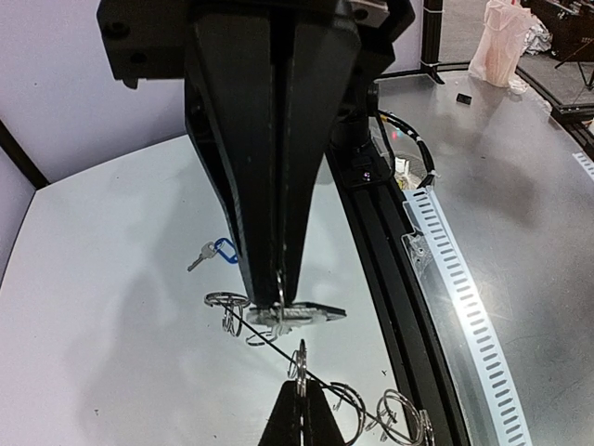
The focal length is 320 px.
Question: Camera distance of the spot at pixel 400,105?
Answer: 560 millimeters.

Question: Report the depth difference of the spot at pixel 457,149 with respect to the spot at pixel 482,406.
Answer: 215 millimeters.

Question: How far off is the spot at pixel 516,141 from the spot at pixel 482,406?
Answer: 443 millimeters.

